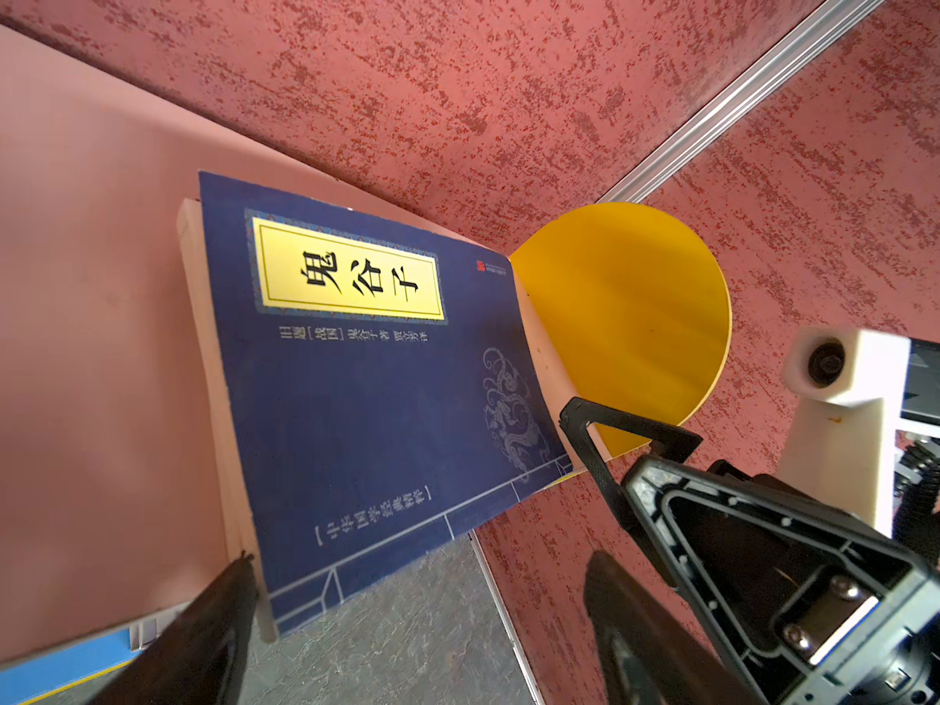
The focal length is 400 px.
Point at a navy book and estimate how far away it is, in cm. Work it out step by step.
Location: (388, 417)
Edges: (307, 198), (415, 558)
Size in pixels = √((415 − 307)² + (558 − 198)²) = 376 px
True size ≈ 13.0 cm
Distance from the camera = focal length × true size / size in pixels = 400 × 13.0 / 376 = 13.8 cm
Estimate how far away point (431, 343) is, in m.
0.18
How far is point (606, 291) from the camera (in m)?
0.33
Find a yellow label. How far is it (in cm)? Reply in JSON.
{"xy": [321, 272], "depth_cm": 14.8}
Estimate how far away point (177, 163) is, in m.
0.17
